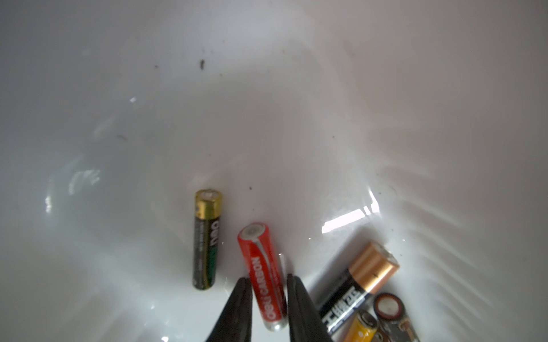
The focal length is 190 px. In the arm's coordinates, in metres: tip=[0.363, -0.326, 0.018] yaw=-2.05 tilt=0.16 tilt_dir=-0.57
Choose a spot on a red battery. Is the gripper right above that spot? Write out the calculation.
Red battery: at (260, 266)
Spot straight below the gripper: (270, 286)
Gap right in the image ~ -0.005 m
Gap up in the image ~ 0.018 m
Image right, in the arm's axes = (cos(yaw), sin(yaw)) = (cos(-2.05), sin(-2.05)) = (-0.461, -0.887)
Image up, in the arm's axes = (-sin(yaw), cos(yaw)) = (0.887, -0.461)
Move = gap right * image right + gap up * image up = -0.005 * (-0.461, -0.887) + 0.018 * (0.887, -0.461) = (0.018, -0.004) m
New position = tip + move = (0.363, -0.326) + (0.018, -0.004) = (0.381, -0.330) m
Distance to move = sqrt(0.018**2 + (-0.004)**2) = 0.018 m
Lined up (within 0.02 m)? 0.018 < 0.02, so yes
